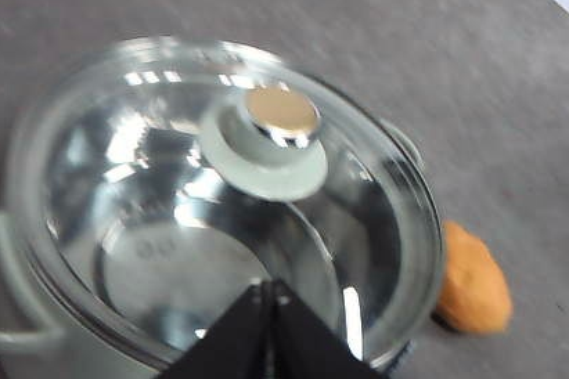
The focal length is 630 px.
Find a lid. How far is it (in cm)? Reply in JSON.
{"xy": [183, 173], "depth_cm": 43.6}
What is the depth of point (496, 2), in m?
0.982
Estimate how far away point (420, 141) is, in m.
0.668
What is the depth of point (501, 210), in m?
0.633
